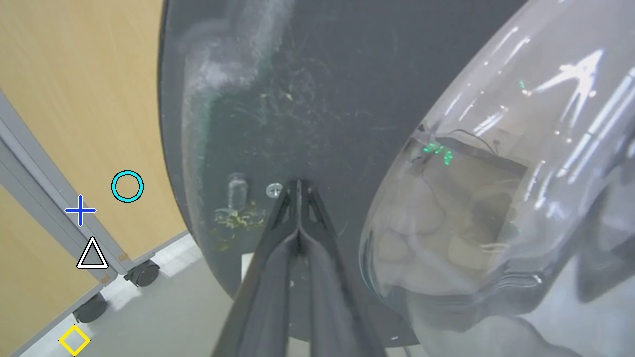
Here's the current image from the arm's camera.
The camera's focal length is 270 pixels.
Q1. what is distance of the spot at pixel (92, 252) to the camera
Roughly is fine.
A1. 494 millimetres

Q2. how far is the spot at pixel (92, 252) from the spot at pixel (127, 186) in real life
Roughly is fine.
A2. 156 millimetres

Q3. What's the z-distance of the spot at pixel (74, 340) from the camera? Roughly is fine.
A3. 523 millimetres

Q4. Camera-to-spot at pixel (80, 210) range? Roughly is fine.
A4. 442 millimetres

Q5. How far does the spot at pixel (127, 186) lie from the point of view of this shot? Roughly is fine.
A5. 488 millimetres

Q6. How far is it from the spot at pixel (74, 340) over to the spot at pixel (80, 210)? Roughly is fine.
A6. 323 millimetres

